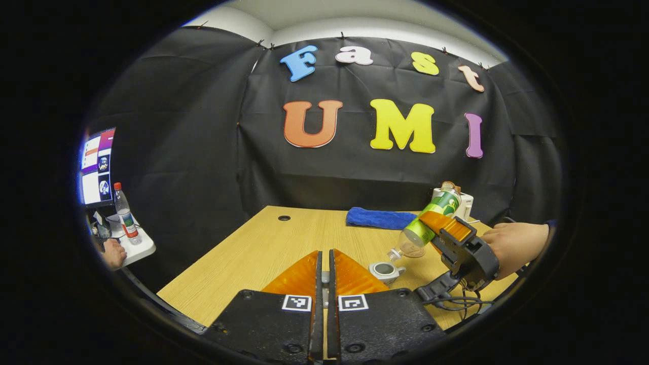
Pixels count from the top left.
Q1. Kindly provide the distance between the blue cloth near (377, 218) and the white teapot near (386, 271).
A1. 359 millimetres.

Q2. In this picture, how far from the camera is the blue cloth near (377, 218)?
A2. 614 millimetres.

Q3. Is the white teapot near (386, 271) located more distant from the camera compared to the wooden table near (263, 253)?
A3. No.

Q4. What's the distance to the spot at (408, 264) from the camera position?
A4. 341 millimetres.

Q5. camera to the spot at (251, 231) distance pls
A5. 502 millimetres.

Q6. Compared with the spot at (432, 191), is the spot at (407, 270) closer to the camera?
A6. Yes.

Q7. I want to know how far the spot at (284, 220) is from the camera.
A7. 631 millimetres.

Q8. Estimate how far from the lens the spot at (203, 146) is.
A8. 601 millimetres.

